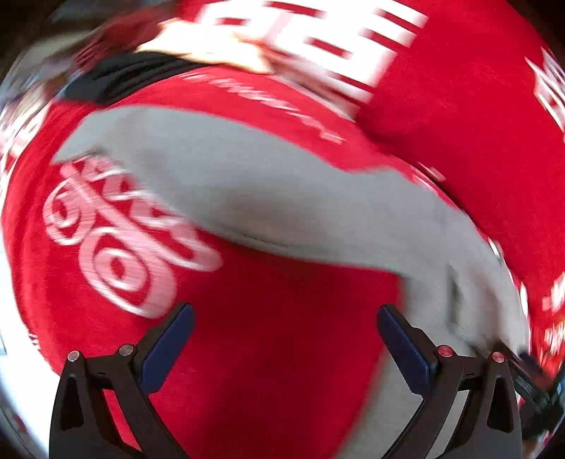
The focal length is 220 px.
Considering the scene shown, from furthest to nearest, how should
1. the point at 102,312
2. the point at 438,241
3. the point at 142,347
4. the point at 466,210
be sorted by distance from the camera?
the point at 466,210 > the point at 438,241 > the point at 102,312 > the point at 142,347

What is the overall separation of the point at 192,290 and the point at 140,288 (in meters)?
0.036

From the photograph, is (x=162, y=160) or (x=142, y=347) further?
(x=162, y=160)

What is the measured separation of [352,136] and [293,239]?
0.250 m

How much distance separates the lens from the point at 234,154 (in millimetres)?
178

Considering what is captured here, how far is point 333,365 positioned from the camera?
5.31 inches

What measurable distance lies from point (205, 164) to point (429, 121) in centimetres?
31.7

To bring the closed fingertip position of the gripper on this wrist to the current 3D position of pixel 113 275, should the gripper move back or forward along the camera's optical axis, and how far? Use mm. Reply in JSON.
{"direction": "back", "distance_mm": 23}

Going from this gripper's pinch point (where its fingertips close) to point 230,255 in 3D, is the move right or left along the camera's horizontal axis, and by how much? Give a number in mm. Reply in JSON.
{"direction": "left", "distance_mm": 36}

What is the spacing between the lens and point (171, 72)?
0.225 metres

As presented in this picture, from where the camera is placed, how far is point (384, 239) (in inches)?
7.16

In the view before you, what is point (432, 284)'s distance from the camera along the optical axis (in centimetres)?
17.2

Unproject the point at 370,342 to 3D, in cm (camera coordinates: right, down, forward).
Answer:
(6.8, 8.0, 14.7)

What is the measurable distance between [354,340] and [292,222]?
0.103 metres

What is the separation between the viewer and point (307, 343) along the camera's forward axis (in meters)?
0.138

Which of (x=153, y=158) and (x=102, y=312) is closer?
(x=102, y=312)

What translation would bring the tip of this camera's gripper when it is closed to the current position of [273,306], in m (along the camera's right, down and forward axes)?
(-0.006, 0.010, 0.012)

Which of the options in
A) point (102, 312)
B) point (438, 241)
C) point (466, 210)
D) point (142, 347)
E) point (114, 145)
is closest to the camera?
point (142, 347)

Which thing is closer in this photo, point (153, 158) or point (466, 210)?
point (153, 158)

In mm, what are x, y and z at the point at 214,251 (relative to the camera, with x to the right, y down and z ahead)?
(-47, 7, 144)

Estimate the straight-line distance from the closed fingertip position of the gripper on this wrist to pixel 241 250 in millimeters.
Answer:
45

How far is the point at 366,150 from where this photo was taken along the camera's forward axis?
31.1cm

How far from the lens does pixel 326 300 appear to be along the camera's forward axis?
0.157 metres

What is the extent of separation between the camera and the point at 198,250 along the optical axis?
0.140 meters

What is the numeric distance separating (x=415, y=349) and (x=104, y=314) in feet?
0.542

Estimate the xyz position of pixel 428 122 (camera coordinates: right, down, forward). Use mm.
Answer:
(219, -178, 239)

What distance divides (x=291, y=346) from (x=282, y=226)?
87 mm
